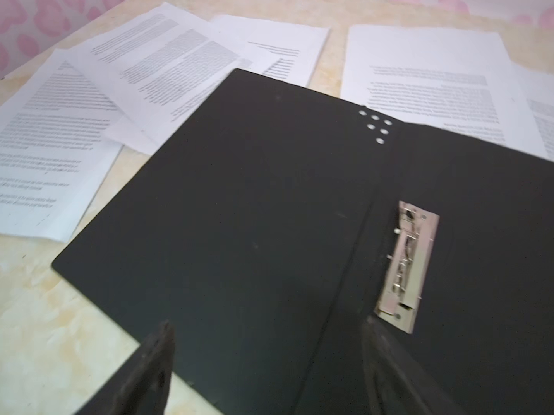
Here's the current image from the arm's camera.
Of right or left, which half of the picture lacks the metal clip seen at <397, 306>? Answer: left
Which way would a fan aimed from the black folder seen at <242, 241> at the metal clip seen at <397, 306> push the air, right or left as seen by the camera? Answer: right
